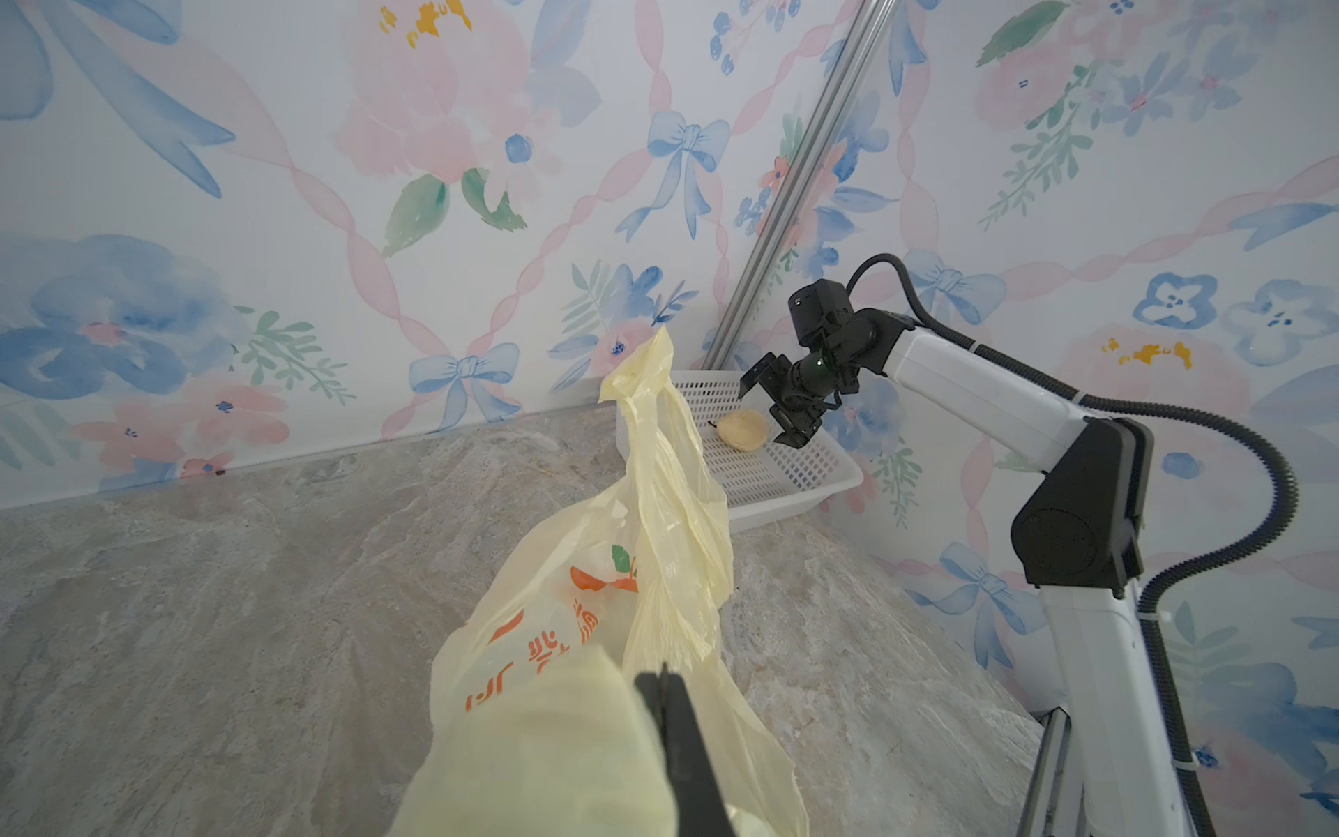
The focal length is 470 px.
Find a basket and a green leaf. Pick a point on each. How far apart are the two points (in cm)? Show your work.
Basket: at (774, 480), depth ≈ 79.1 cm
Green leaf: at (425, 199), depth ≈ 47.1 cm
Gap across the image ≈ 52.4 cm
Depth gap = 79.1 - 47.1 = 32.0 cm
Distance = √(gap across the image² + depth gap²) = √(52.4² + 32.0²) = 61.4 cm
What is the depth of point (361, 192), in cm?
43.4
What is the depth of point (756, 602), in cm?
59.0
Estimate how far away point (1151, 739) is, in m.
0.340
